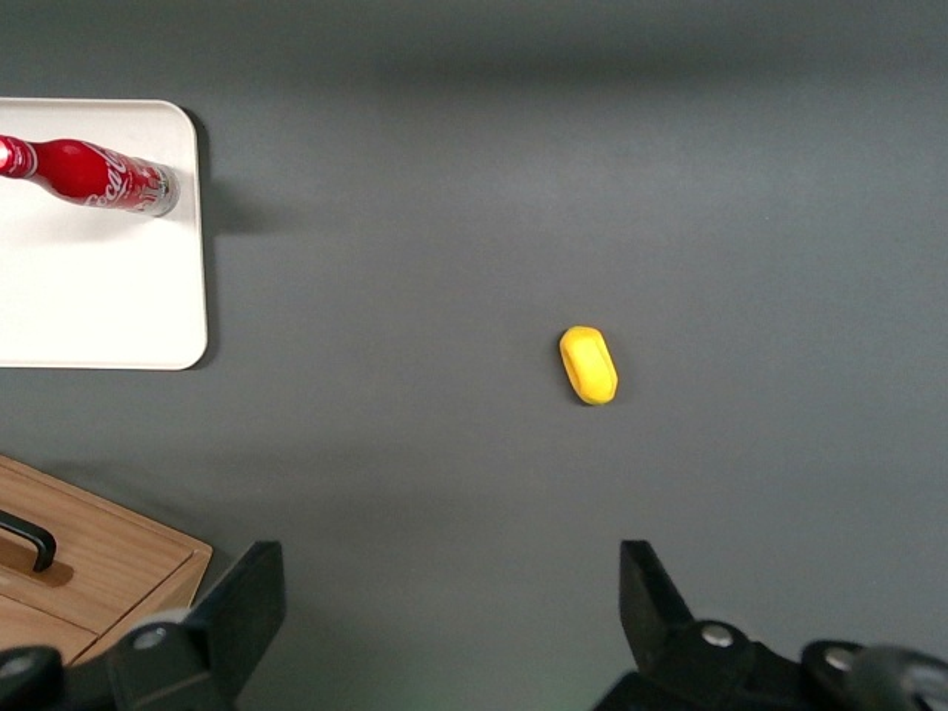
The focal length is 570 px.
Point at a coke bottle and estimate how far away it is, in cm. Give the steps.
Location: (83, 174)
Edges: (81, 205), (93, 144)
Size in pixels = sqrt((93 - 81)^2 + (205 - 144)^2) = 62 px
True size: about 5.1 cm
Distance from the camera = focal length * true size / size in pixels = 570 * 5.1 / 62 = 46.9 cm
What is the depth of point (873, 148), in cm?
56.3
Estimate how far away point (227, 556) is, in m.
0.63
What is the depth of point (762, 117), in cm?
55.9
